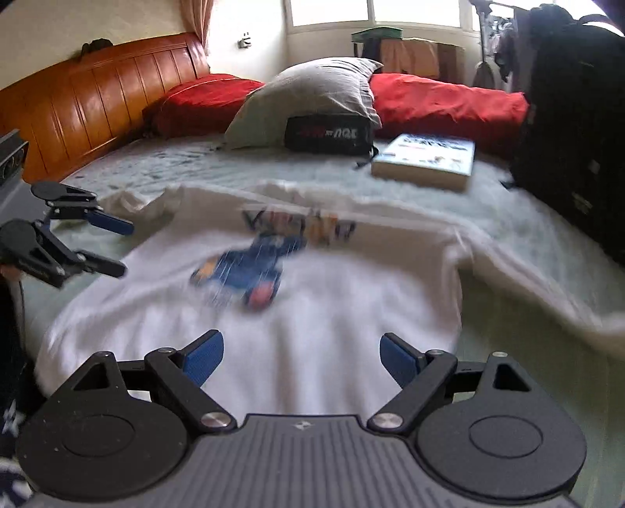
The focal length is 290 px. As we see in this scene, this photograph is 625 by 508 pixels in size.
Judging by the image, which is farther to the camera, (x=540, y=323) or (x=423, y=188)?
(x=423, y=188)

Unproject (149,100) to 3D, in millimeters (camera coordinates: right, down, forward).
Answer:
(-802, -883, 1177)

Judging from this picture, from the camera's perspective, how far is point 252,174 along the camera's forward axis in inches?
22.20

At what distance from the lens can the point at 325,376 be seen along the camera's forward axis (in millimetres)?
205

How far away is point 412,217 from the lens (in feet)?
0.994

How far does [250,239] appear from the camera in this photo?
1.151ft

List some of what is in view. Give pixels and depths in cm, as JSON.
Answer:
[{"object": "book", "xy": [426, 156], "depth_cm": 50.0}, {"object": "black pouch", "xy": [328, 135], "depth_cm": 60.4}, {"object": "grey pillow", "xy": [313, 94], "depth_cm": 64.5}, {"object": "pale green sheet", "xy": [176, 168], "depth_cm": 66.8}, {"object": "wooden headboard", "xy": [98, 106], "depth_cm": 94.8}]

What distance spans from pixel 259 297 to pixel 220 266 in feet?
0.232

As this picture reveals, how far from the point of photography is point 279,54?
2093 millimetres

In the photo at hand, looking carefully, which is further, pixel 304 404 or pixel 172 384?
pixel 304 404

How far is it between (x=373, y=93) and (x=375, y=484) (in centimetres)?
95.4

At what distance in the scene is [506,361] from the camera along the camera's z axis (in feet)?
0.241

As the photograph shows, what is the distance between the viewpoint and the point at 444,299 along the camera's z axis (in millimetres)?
243

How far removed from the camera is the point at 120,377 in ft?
0.229

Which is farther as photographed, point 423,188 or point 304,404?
point 423,188

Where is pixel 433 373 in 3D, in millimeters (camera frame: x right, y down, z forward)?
(38, 31, 76)

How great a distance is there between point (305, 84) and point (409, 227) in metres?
0.605

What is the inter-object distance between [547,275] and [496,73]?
179.1cm
